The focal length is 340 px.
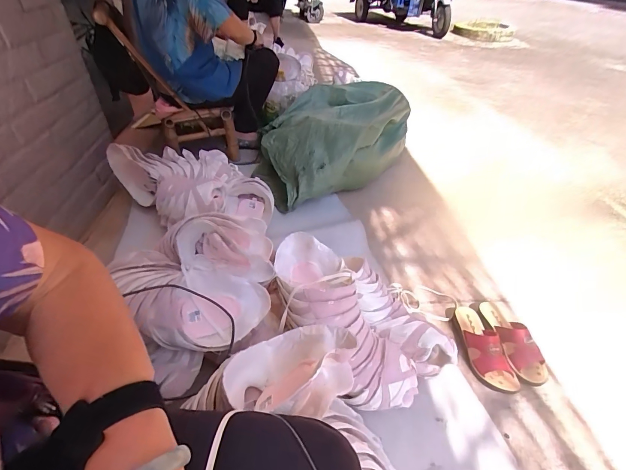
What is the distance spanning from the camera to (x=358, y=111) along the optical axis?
51.58 inches

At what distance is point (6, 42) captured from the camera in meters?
0.780

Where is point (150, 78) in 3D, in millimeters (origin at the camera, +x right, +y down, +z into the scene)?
(-597, -575, 1253)

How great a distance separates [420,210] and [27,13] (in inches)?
51.06

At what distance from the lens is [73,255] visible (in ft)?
0.910

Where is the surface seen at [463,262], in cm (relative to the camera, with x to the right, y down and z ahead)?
(47.6, 8.8, 107.9)

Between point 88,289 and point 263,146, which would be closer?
point 88,289

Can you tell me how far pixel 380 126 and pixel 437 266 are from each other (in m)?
0.510

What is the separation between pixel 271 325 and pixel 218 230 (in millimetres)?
240

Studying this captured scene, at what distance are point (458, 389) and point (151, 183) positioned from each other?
1067mm

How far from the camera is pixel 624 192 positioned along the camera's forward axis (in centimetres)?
148.8

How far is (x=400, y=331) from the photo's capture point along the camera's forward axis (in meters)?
0.741

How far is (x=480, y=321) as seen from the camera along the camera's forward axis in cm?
90.8

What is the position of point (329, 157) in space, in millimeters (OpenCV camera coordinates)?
(55, -268, 1173)

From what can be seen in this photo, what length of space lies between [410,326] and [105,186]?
3.786 feet

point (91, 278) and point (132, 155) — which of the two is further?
point (132, 155)

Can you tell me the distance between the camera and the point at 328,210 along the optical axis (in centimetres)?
126.8

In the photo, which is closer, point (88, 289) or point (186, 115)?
point (88, 289)

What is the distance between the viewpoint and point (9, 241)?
0.758 ft

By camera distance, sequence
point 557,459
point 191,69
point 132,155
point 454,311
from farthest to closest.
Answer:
point 191,69 > point 132,155 > point 454,311 > point 557,459

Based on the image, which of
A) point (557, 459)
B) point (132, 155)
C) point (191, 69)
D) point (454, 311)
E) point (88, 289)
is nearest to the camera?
point (88, 289)

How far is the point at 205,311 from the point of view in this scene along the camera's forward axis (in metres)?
0.684

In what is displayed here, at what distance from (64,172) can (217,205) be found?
47.4 centimetres
